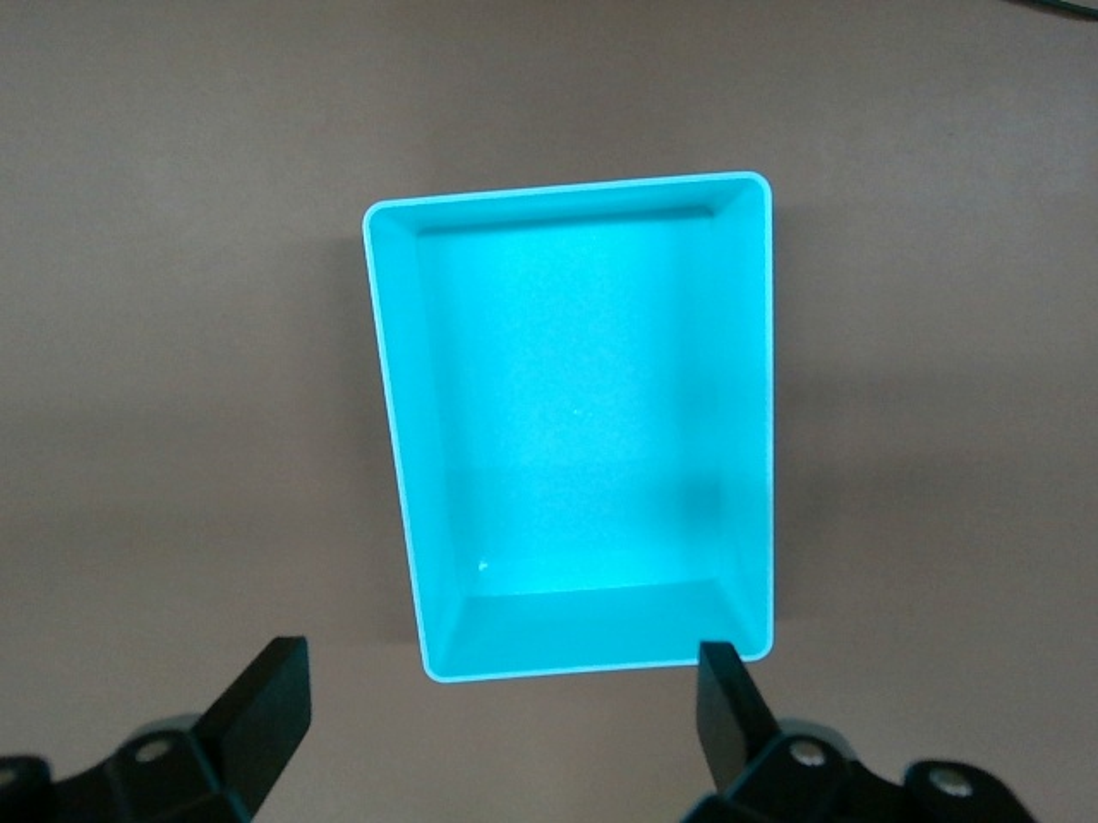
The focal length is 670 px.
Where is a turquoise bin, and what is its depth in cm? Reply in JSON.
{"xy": [577, 333], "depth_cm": 44.1}
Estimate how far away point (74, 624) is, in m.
0.488
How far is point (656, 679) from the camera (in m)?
0.497
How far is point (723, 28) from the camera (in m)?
0.401
